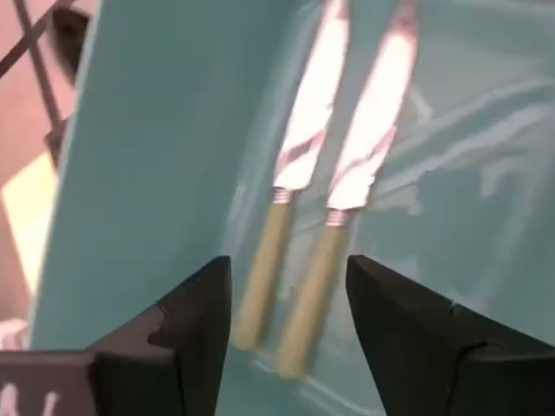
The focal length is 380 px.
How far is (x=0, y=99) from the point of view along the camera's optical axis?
1.648 m

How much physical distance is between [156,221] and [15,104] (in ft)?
6.145

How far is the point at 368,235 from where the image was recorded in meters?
0.210

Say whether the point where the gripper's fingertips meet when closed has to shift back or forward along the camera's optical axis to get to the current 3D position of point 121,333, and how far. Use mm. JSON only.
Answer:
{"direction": "back", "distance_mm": 49}

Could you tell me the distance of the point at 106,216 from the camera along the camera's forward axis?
16.1 cm

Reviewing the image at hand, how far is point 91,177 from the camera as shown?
0.488ft

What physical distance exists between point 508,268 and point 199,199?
160mm

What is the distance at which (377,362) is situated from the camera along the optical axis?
8.7cm

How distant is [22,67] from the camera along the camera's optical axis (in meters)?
1.579

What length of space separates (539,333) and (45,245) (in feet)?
0.730

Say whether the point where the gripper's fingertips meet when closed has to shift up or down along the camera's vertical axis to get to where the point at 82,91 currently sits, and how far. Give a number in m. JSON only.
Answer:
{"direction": "up", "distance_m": 0.063}

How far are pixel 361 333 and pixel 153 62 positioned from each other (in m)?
0.132

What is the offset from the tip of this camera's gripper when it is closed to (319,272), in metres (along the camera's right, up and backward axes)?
(0.021, -0.017, -0.107)

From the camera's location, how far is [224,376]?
0.731 feet

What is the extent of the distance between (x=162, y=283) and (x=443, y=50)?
0.191m

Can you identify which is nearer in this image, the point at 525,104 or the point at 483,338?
the point at 483,338

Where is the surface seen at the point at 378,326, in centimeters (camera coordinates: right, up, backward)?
(2.3, -2.7, -8.6)

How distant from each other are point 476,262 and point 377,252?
0.047m

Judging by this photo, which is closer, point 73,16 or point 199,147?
point 199,147

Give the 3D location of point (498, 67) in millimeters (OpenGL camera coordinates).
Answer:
(104, 66, -183)

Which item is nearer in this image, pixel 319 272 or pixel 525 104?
pixel 525 104

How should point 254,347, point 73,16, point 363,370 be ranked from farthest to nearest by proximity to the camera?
point 73,16, point 254,347, point 363,370

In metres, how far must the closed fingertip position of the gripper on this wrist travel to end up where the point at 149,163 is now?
0.097

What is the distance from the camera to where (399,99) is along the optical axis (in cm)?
20.1

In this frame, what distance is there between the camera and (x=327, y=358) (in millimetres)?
220

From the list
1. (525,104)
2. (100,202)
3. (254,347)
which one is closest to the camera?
(100,202)

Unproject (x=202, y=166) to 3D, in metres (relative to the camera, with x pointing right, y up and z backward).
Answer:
(-0.041, 0.022, -0.203)
